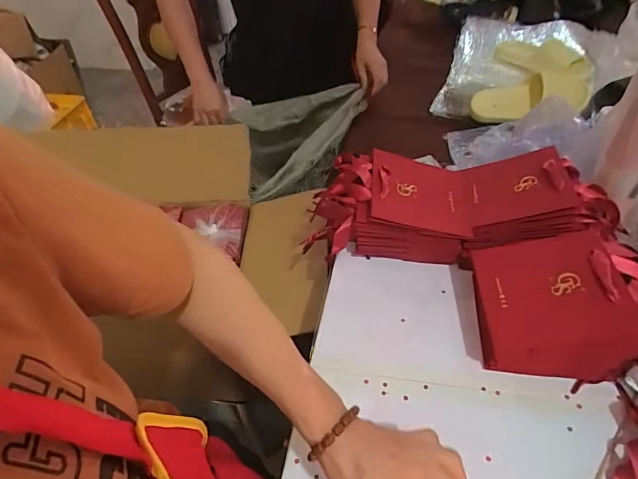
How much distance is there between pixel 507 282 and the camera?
0.50 meters

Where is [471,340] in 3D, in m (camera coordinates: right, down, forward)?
(0.202, 0.134, 0.556)

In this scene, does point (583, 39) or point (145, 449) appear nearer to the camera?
point (145, 449)

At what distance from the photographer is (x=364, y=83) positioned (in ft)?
3.54

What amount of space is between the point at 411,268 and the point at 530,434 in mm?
251

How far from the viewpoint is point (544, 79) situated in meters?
1.05

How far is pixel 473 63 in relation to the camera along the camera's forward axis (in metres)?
1.14

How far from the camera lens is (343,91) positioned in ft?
3.76

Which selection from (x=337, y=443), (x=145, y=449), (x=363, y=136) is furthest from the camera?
(x=363, y=136)

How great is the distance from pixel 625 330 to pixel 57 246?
0.49 meters

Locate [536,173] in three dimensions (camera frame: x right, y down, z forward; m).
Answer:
(0.307, -0.093, 0.593)

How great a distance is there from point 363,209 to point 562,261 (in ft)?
0.81

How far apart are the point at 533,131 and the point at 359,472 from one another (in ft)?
2.12

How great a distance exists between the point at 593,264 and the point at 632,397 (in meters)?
0.15

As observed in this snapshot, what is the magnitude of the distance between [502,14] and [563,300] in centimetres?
125.4

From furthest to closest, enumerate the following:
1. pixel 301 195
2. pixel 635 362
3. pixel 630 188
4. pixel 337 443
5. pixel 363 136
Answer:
pixel 363 136, pixel 301 195, pixel 630 188, pixel 635 362, pixel 337 443

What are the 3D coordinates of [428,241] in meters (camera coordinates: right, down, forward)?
(0.152, 0.003, 0.579)

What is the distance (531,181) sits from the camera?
58.8 cm

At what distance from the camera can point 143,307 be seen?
0.899 feet

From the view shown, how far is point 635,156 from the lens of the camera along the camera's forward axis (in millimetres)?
538

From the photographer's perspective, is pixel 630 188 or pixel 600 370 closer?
pixel 600 370

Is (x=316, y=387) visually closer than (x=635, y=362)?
Yes

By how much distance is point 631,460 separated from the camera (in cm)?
40.8
